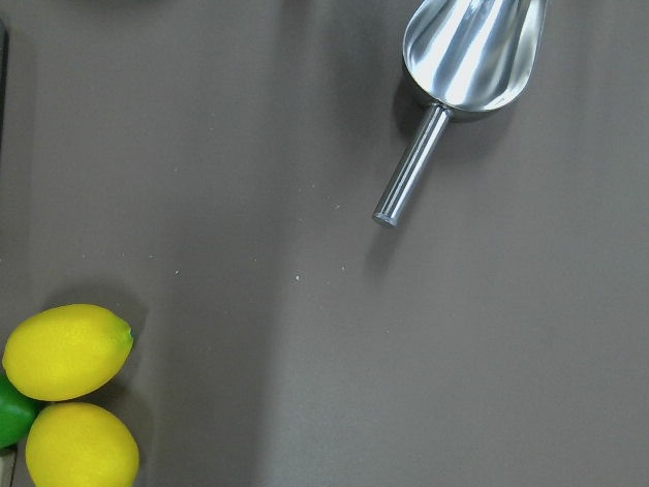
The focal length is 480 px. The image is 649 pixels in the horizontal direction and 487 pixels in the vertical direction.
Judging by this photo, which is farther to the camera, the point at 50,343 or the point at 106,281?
the point at 106,281

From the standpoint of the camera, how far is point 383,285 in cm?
38.2

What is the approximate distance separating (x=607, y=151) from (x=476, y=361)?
0.198 metres

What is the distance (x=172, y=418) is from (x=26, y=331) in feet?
0.417

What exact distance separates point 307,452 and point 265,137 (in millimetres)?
255

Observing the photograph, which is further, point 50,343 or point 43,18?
point 43,18

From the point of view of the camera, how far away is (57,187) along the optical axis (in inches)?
15.31

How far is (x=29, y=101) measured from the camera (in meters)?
0.392

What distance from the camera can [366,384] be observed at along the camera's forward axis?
381 millimetres

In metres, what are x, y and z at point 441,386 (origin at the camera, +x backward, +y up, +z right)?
(-0.380, -0.113, 0.093)

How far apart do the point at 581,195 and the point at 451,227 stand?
107 mm

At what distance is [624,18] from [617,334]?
25.6 centimetres

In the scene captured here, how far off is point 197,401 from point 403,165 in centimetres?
24.5

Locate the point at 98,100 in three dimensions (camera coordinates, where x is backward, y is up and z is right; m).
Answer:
(-0.391, 0.117, -0.186)

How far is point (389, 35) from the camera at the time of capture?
0.389 metres

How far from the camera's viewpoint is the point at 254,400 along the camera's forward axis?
0.382 m

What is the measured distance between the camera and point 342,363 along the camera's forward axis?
1.251 ft

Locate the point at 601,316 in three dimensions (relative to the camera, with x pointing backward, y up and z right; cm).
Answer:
(-37.9, -5.8, 22.0)

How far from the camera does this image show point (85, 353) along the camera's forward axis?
333mm

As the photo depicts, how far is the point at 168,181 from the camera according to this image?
388mm
